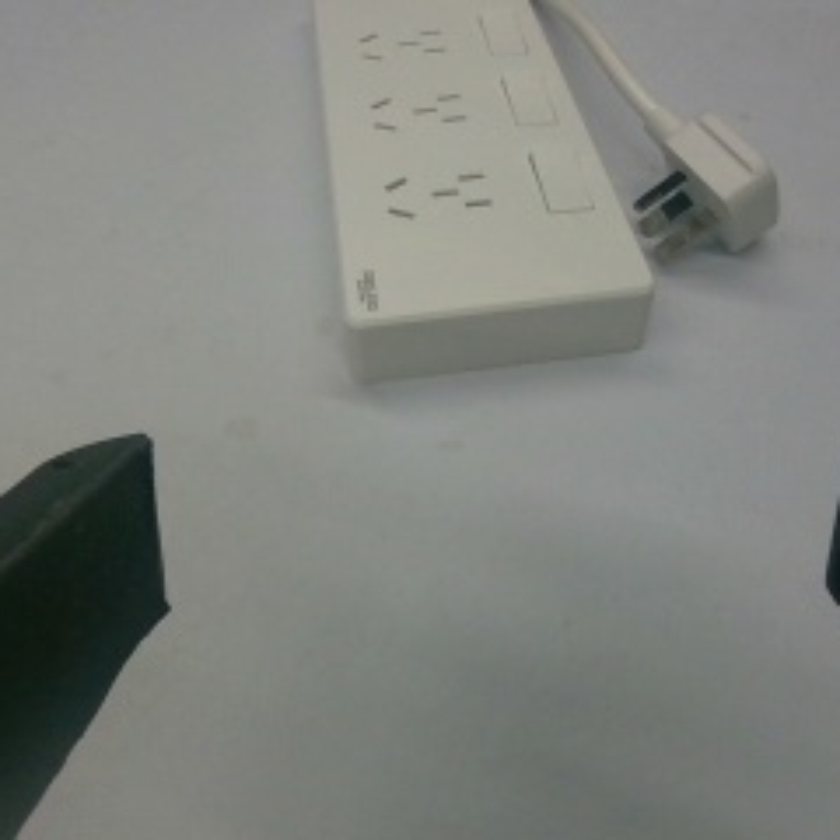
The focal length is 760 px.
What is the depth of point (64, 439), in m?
0.213
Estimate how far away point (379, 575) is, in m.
0.186
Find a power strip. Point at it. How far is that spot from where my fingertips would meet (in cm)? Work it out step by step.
Where the fingertips would meet: at (482, 463), depth ≈ 11.2 cm
Power strip: at (491, 264), depth ≈ 21.4 cm
Forward = object depth - fingertip depth = 21.4 - 11.2 = 10.2 cm
Right of the fingertips ≈ 1.1 cm
Down from the fingertips ≈ -5.0 cm
Total distance = √(forward² + right² + down²) = √(10.2² + 1.1² + (-5.0)²) = 11.4 cm
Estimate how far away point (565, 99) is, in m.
0.259
